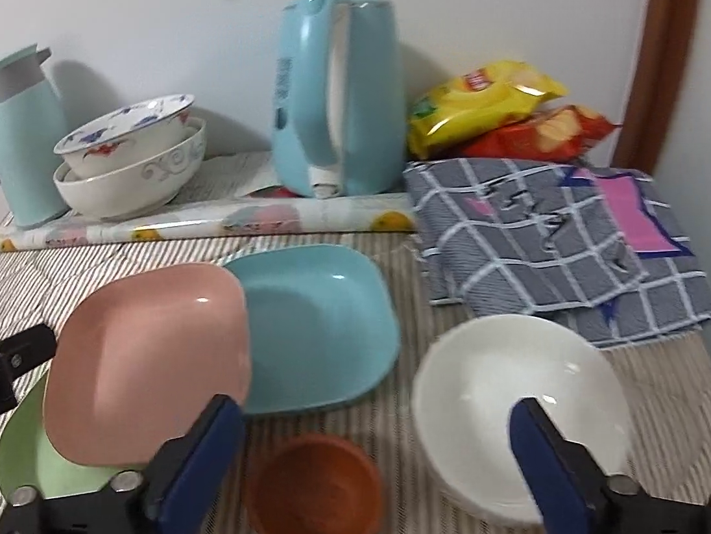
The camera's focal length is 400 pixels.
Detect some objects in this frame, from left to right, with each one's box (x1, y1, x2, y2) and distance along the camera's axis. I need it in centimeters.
pink plate: [43, 263, 251, 467], 22.8 cm
white bowl: [53, 118, 206, 220], 34.0 cm
white bowl: [54, 94, 194, 179], 30.6 cm
blue plate: [225, 244, 400, 414], 28.7 cm
yellow snack bag: [408, 60, 568, 159], 37.2 cm
white bowl: [412, 314, 632, 526], 22.6 cm
red snack bag: [451, 105, 618, 162], 32.0 cm

